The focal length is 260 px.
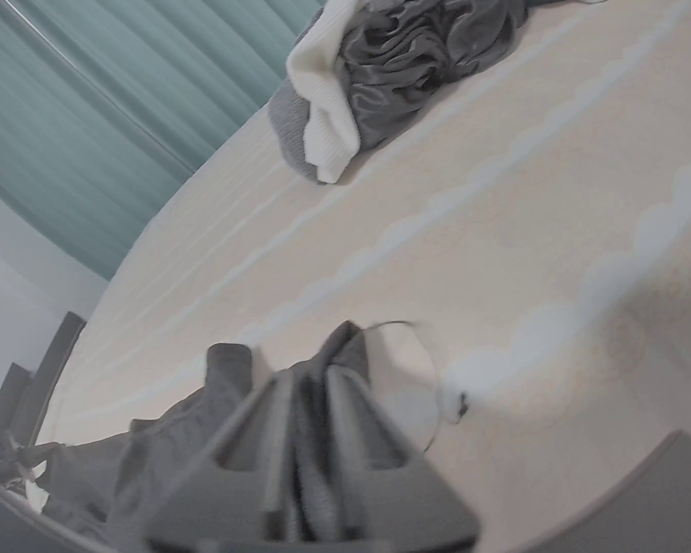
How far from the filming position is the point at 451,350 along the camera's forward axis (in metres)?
0.10

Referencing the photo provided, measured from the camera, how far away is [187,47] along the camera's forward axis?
2.961 ft

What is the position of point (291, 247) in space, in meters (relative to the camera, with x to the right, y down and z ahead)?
(-0.040, -0.021, 0.197)

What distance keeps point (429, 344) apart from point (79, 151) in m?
2.27

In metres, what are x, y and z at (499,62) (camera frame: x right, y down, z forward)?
(0.135, -0.166, 0.161)

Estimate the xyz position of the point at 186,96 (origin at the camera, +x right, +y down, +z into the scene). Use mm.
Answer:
(-864, -978, 1083)

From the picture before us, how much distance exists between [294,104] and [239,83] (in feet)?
4.44

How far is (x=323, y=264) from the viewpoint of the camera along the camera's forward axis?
6.51 inches

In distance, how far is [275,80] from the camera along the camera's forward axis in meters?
1.11

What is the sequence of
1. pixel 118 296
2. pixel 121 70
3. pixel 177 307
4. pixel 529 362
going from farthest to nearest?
pixel 121 70
pixel 118 296
pixel 177 307
pixel 529 362

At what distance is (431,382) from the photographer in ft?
0.31

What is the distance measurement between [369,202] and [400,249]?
0.05m

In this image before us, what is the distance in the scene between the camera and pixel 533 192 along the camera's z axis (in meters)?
0.10

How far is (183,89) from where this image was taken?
41.41 inches

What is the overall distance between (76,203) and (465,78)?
253.6cm

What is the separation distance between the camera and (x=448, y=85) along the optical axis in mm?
187

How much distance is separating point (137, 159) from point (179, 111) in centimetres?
47.0

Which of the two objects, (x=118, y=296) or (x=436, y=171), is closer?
(x=436, y=171)

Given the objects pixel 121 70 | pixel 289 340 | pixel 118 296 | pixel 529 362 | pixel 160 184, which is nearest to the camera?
pixel 529 362

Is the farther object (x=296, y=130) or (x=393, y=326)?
(x=296, y=130)

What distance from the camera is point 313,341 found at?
0.14 meters

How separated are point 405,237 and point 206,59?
155.7cm

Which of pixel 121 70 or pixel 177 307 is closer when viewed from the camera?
pixel 177 307
